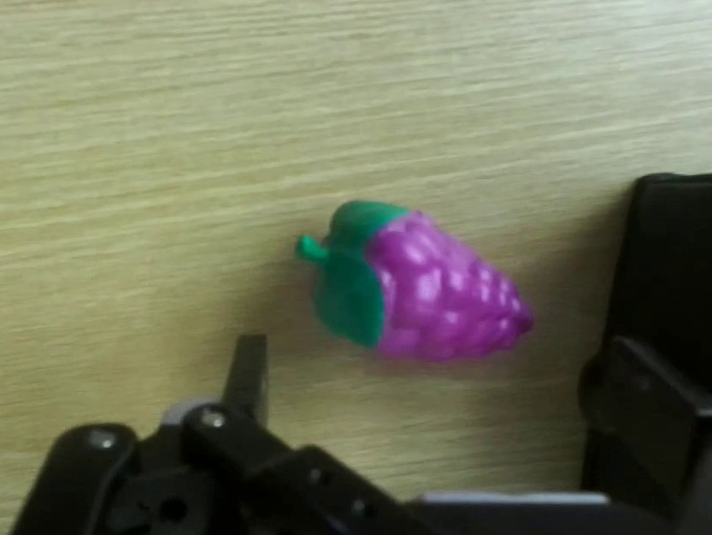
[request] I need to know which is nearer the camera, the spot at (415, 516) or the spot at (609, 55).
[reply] spot at (415, 516)
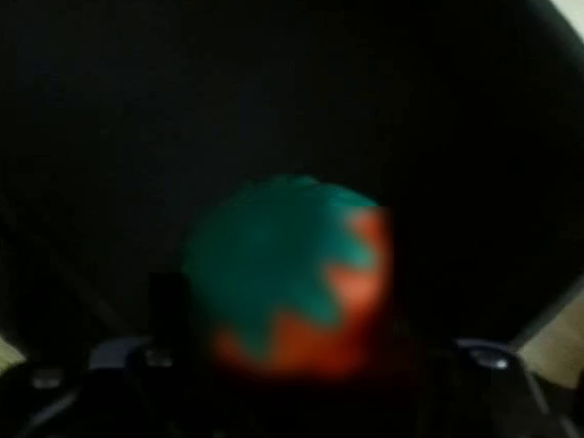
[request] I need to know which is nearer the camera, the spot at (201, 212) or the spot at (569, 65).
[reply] spot at (569, 65)
